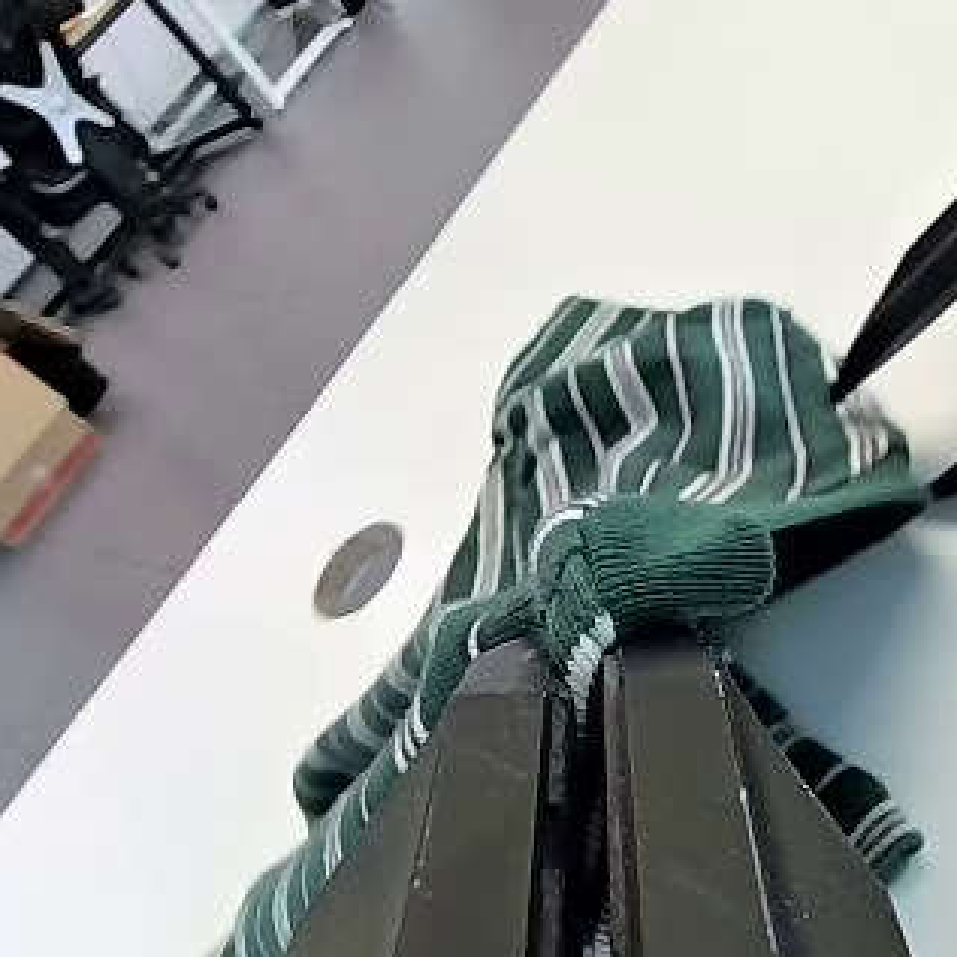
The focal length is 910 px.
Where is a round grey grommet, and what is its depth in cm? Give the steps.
Pixel: (366, 556)
Edge pixels: (317, 610), (396, 531)
Size in pixels = √((396 − 317)² + (610 − 531)²) = 112 px
Physical size ≈ 5.3 cm
Depth = focal length × physical size ÷ size in pixels = 910 × 5.3 ÷ 112 = 43.1 cm
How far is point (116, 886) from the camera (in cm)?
39.8
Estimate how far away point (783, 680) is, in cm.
26.5
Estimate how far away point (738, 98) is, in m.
0.479
